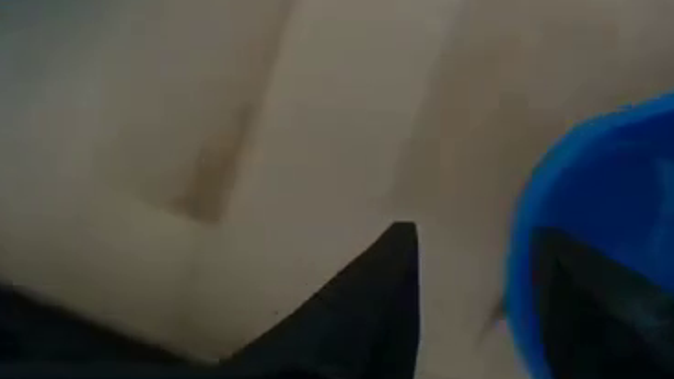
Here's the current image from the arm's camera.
**Please report the distance between the lens and the surface at (x=140, y=170). (in centimetres) Format: JSON**
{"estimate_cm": 20.1}

**camera to the surface at (x=437, y=245) distance pls
(in centimetres) Format: JSON**
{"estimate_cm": 18.3}

**How much further from the lens than the surface at (x=608, y=157) is the surface at (x=483, y=201) (centimetres)? Format: JSON**
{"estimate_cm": 3.8}

**Given 10 cm, is the surface at (x=395, y=206) nearer the camera than that? Format: JSON**
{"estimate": false}

**Say the depth of the surface at (x=70, y=11). (in centimetres) Format: JSON**
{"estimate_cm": 19.7}

**How far away does the surface at (x=69, y=363) sit from the point where this was shot (centimetres)? Format: JSON**
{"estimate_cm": 19.3}

